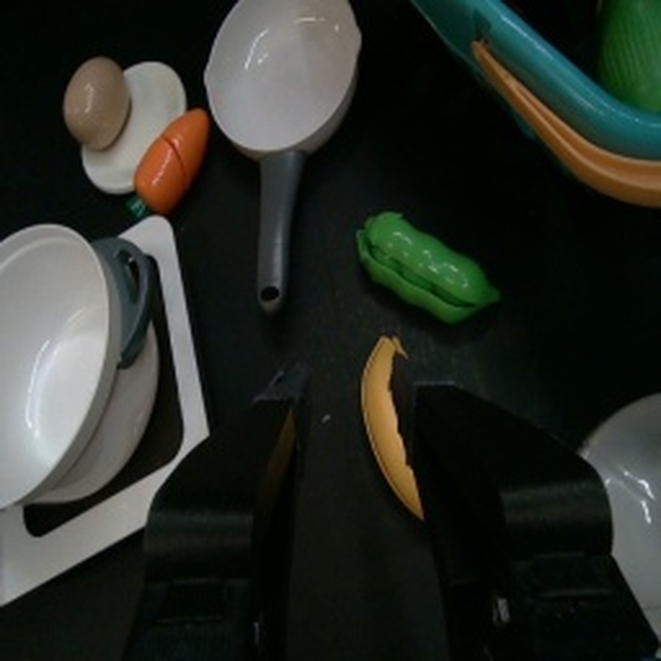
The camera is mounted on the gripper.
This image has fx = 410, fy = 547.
Query: Along the viewing direction, how far away is the spot at pixel 223,339? Roughly is fine.
Result: 0.28 m
Query: Give a pixel on a pale pot, and its distance along the optical axis in m.
Result: 58,349, 0.27 m
